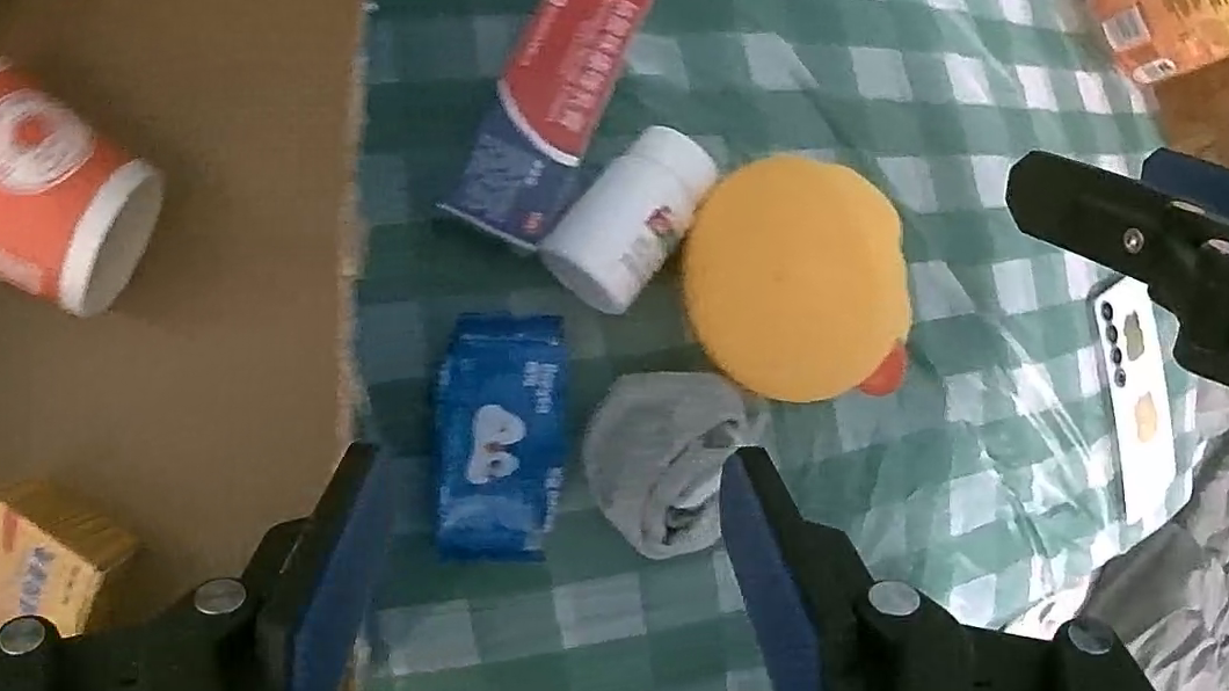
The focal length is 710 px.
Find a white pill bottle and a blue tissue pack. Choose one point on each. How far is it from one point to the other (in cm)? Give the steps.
White pill bottle: pixel (626, 216), depth ≈ 25.9 cm
Blue tissue pack: pixel (501, 438), depth ≈ 25.7 cm
Offset in the image plane ≈ 9.4 cm
Depth offset = 25.9 − 25.7 = 0.2 cm
Straight-line distance = √(offset in the image plane² + depth offset²) = √(9.4² + 0.2²) = 9.4 cm
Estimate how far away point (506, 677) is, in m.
0.260
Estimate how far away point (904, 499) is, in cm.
28.5
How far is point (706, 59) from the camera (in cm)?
29.6
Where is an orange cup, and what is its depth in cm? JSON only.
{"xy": [1, 177], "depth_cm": 18.4}
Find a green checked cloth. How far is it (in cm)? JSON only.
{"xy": [906, 96], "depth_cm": 30.2}
